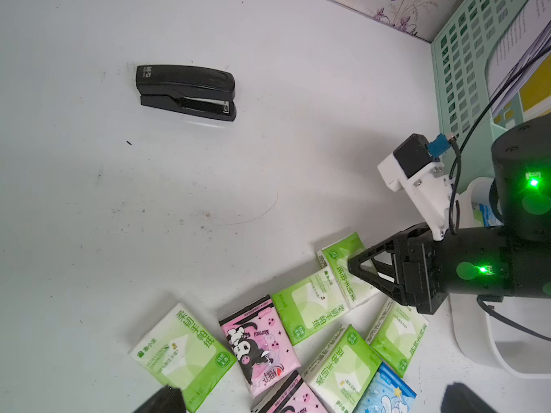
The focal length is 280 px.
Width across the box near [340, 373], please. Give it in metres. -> 0.057 metres
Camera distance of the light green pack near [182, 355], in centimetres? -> 23.9 centimetres
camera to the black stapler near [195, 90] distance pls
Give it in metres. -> 0.305 metres
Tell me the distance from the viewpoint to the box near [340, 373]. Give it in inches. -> 11.0 inches
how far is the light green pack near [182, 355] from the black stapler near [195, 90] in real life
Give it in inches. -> 10.1 inches
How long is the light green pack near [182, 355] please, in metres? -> 0.071 metres
